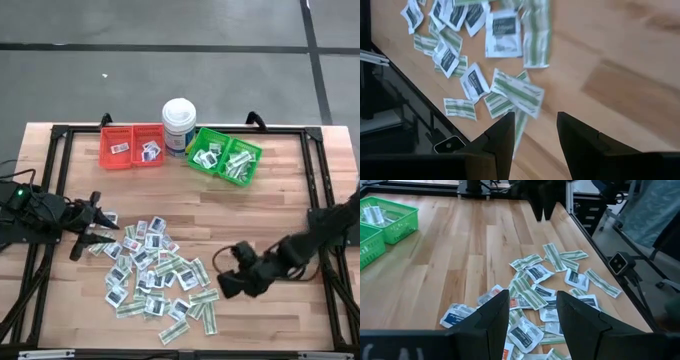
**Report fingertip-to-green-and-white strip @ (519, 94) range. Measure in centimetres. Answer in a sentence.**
Distance from the claw tips to the green-and-white strip @ (519, 94) is estimated at 9.8 centimetres.

